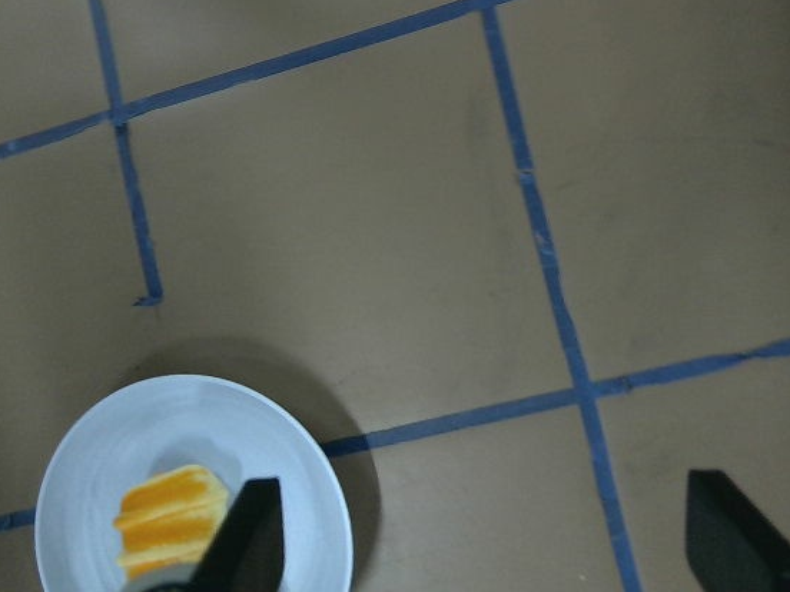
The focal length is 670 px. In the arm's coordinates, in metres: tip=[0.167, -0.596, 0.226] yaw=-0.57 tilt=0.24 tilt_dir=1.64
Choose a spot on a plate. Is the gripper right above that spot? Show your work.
Plate: at (172, 421)
Spot straight below the gripper: (513, 379)
Gap right in the image ≈ -0.211 m
Gap up in the image ≈ -0.025 m
Image right, in the arm's axes = (cos(yaw), sin(yaw)) = (cos(-0.57), sin(-0.57)) = (0.842, -0.540)
Image up, in the arm's axes = (-sin(yaw), cos(yaw)) = (0.540, 0.842)
Move = gap right × image right + gap up × image up = -0.211 × (0.842, -0.540) + (-0.025) × (0.540, 0.842) = (-0.191, 0.093) m
Target = tip + move = (0.167, -0.596) + (-0.191, 0.093) = (-0.024, -0.503) m
Distance to move = √((-0.191)² + 0.093²) = 0.212 m
Lined up (within 0.02 m)? 0.212 ≥ 0.02, so no
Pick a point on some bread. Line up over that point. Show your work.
Bread: at (172, 514)
Spot straight below the gripper: (513, 379)
Gap right in the image ≈ -0.193 m
Gap up in the image ≈ -0.071 m
Image right, in the arm's axes = (cos(yaw), sin(yaw)) = (cos(-0.57), sin(-0.57)) = (0.842, -0.540)
Image up, in the arm's axes = (-sin(yaw), cos(yaw)) = (0.540, 0.842)
Move = gap right × image right + gap up × image up = -0.193 × (0.842, -0.540) + (-0.071) × (0.540, 0.842) = (-0.201, 0.044) m
Target = tip + move = (0.167, -0.596) + (-0.201, 0.044) = (-0.034, -0.552) m
Distance to move = √((-0.201)² + 0.044²) = 0.206 m
Lined up to begin with (within 0.02 m)? 0.206 ≥ 0.02, so no
